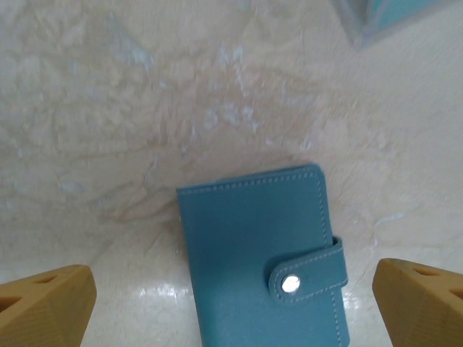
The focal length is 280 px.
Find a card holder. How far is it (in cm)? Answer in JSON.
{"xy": [253, 246], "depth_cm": 13.6}
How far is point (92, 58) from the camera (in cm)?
14.4
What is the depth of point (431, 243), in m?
0.169
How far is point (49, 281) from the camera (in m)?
0.080
